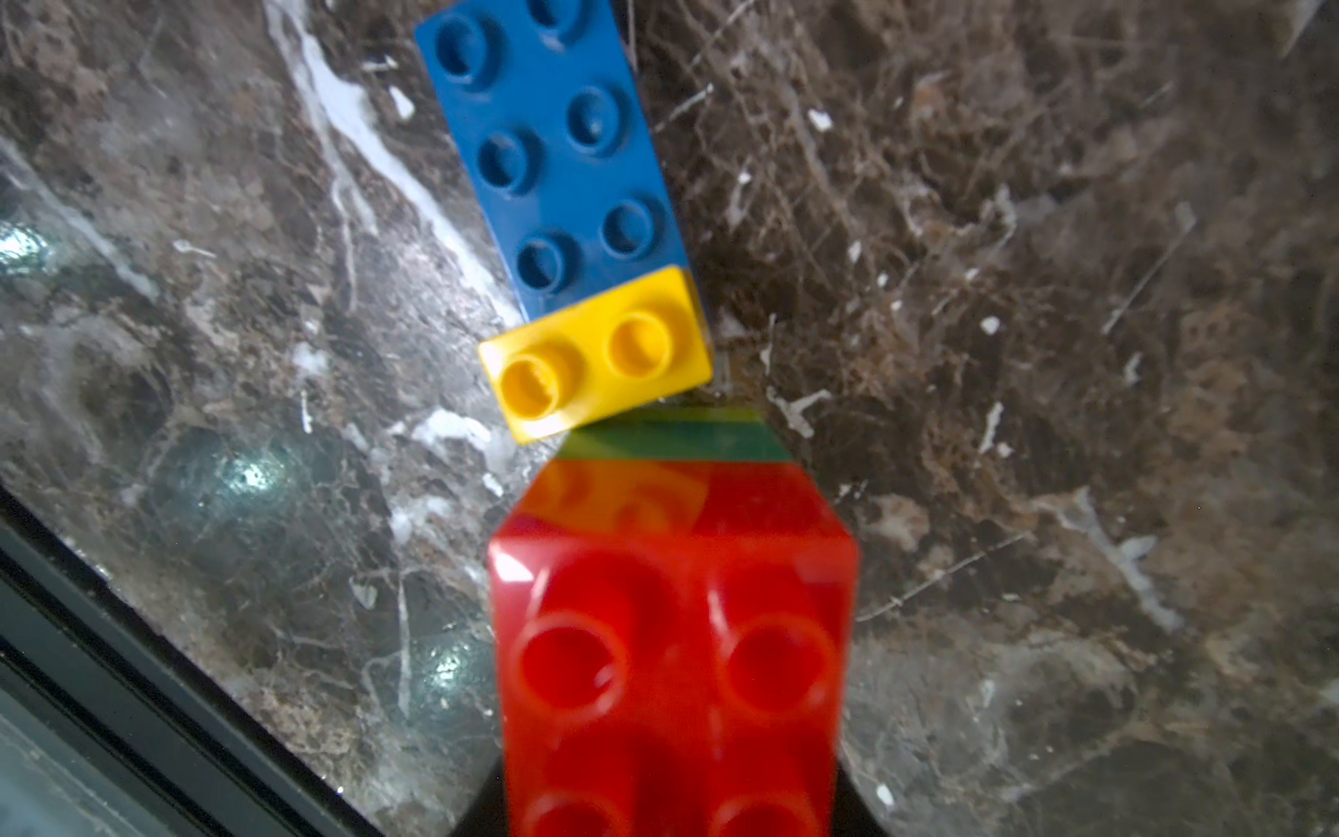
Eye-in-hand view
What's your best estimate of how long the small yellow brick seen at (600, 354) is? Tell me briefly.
I'd say 1.3 inches.
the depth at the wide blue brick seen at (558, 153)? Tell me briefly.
The wide blue brick seen at (558, 153) sits about 3.1 inches away.
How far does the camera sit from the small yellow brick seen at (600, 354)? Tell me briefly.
Around 2.9 inches.
